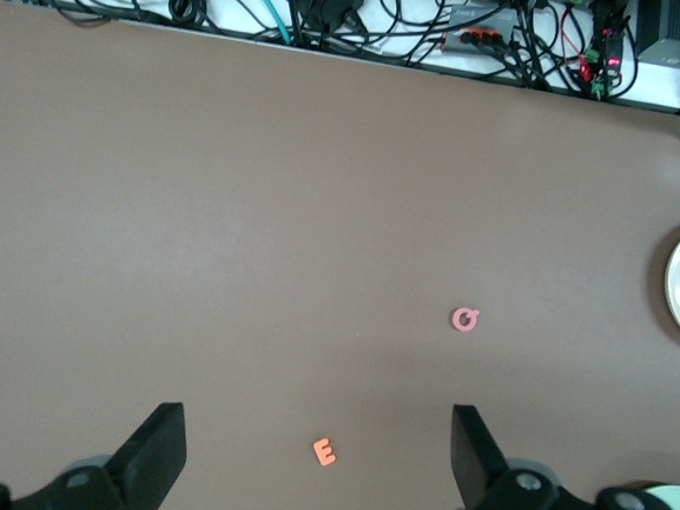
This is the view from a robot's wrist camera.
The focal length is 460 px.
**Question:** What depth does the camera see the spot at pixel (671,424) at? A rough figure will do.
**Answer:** Its depth is about 25 in.

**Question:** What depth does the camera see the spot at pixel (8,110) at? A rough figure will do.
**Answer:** Its depth is about 25 in.

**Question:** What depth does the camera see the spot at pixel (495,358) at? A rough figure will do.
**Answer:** Its depth is about 25 in.

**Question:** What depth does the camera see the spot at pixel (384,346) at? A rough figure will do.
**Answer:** Its depth is about 25 in.

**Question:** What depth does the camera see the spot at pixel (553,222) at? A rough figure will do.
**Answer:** Its depth is about 26 in.

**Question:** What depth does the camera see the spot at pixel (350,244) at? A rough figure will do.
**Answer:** Its depth is about 25 in.

